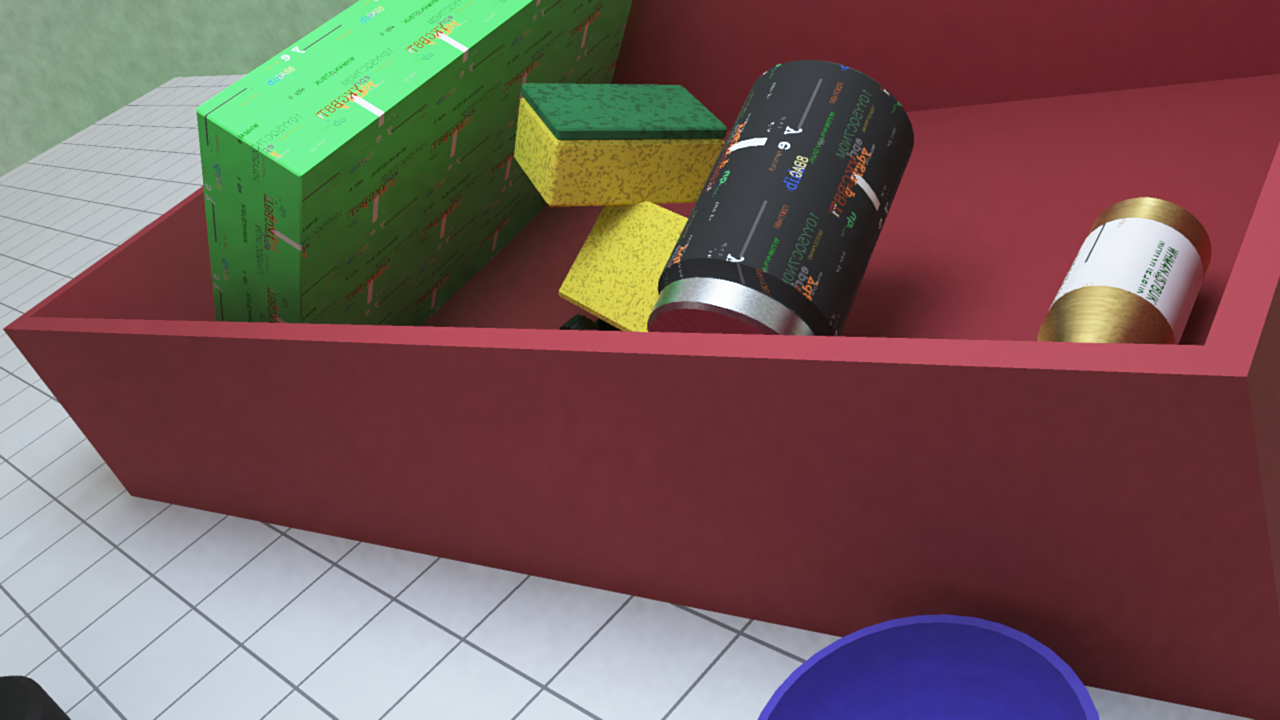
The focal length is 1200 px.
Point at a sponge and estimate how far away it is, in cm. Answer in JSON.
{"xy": [616, 143], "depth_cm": 54.9}
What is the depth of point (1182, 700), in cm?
34.0
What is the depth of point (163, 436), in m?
0.613
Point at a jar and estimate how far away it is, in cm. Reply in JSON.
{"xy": [789, 207], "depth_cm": 45.3}
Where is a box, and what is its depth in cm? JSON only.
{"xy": [385, 155], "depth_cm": 56.6}
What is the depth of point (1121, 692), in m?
0.351
